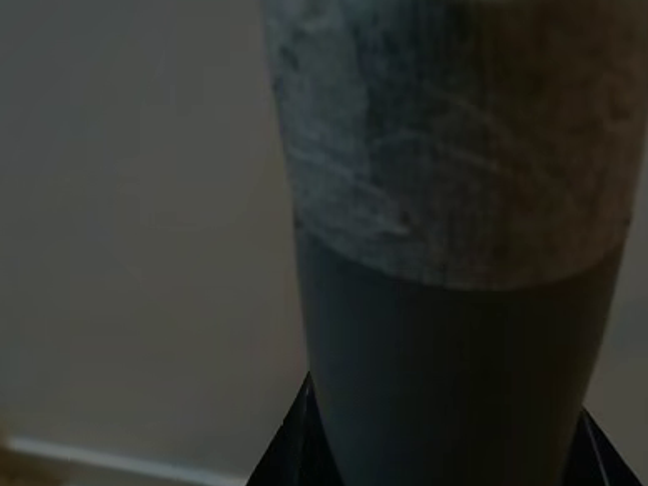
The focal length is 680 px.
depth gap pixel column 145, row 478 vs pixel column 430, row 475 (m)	0.83
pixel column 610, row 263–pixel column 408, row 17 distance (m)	0.03
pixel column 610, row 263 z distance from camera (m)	0.06
